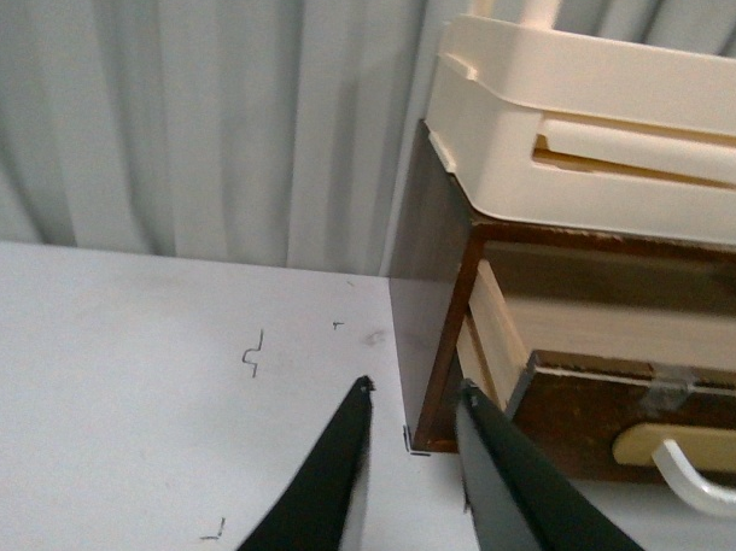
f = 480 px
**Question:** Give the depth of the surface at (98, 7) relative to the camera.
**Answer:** 447 mm

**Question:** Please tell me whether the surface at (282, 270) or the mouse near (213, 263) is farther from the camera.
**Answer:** can't see any mouse

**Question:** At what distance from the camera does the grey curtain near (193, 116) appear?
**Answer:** 504 mm

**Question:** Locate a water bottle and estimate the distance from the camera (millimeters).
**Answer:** no water bottle in view

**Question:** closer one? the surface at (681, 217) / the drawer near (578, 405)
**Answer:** the drawer near (578, 405)

